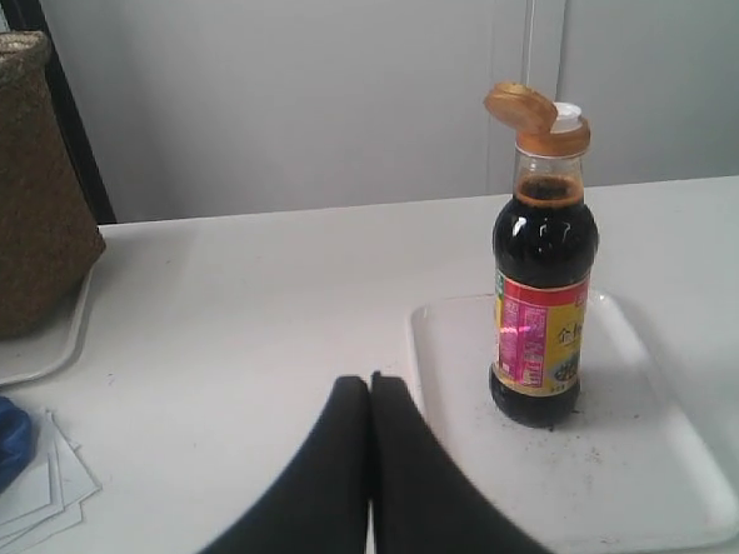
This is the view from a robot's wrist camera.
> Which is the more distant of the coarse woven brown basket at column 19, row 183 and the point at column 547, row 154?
the coarse woven brown basket at column 19, row 183
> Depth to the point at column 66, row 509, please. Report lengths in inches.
approx. 17.2 inches
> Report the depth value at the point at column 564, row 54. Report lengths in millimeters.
approx. 1030 millimeters
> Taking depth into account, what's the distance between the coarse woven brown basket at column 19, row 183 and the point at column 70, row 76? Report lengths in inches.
approx. 24.8 inches
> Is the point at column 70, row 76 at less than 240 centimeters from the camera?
yes
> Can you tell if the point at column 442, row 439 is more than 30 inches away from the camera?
no
